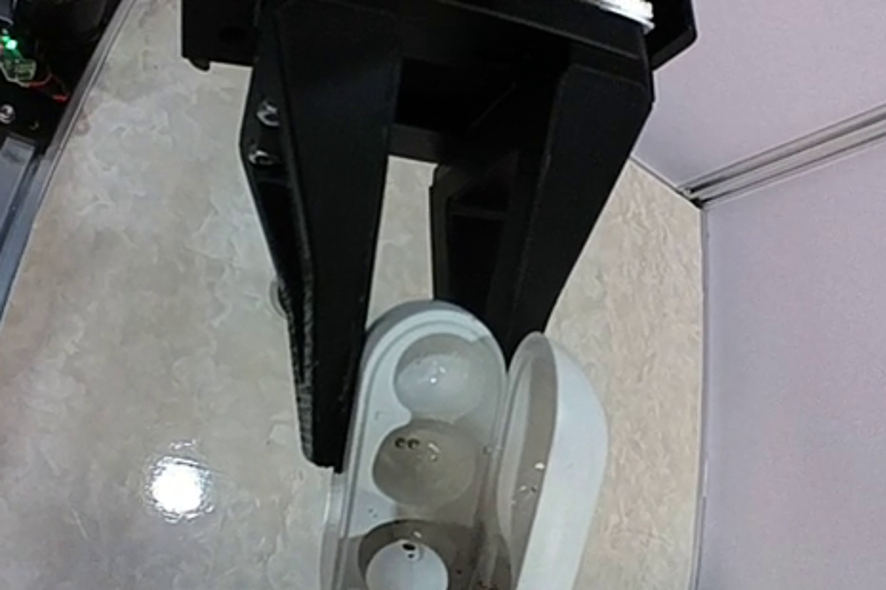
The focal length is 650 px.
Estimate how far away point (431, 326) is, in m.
0.100
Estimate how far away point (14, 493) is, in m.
0.328
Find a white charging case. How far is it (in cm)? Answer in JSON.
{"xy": [475, 461], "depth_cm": 10.4}
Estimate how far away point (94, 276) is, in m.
0.385
